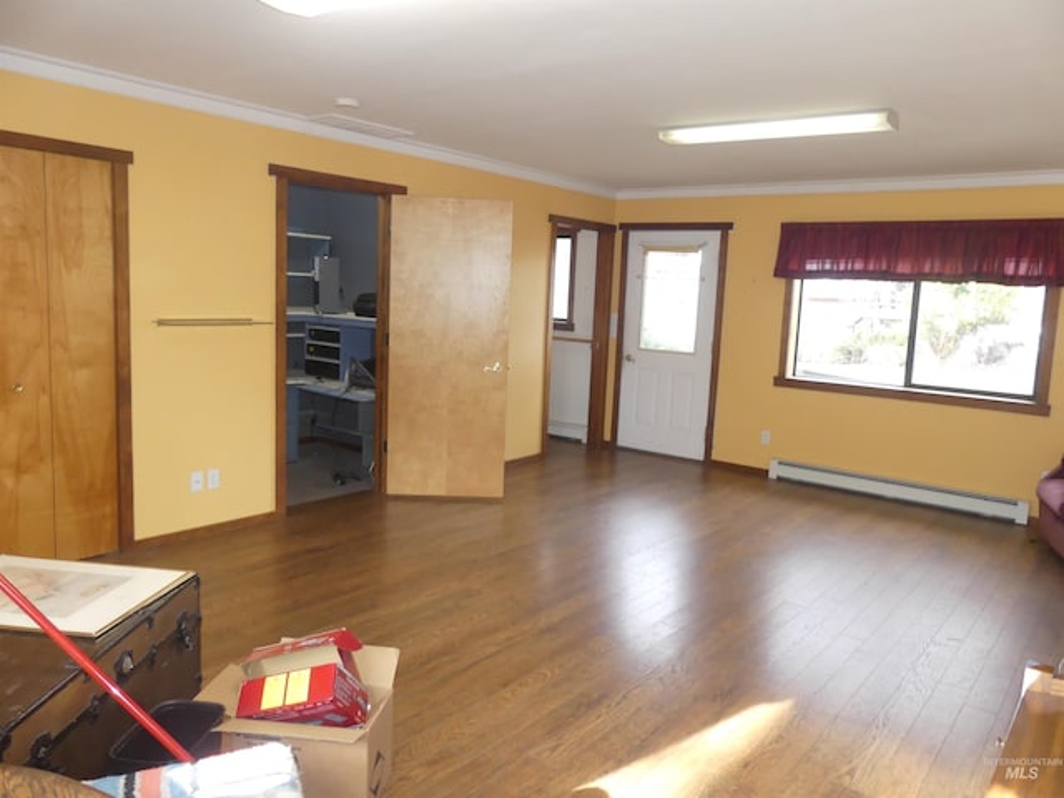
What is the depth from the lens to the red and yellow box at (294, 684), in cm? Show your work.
Opposite edges: (235, 706), (370, 706)
Real span parallel to the image plane: about 32.7 cm
Apparent span = 370 - 235 = 135 px
Focal length: about 780 px
Distance = focal length * real span / apparent span = 780 * 32.7 / 135 = 188.9 cm
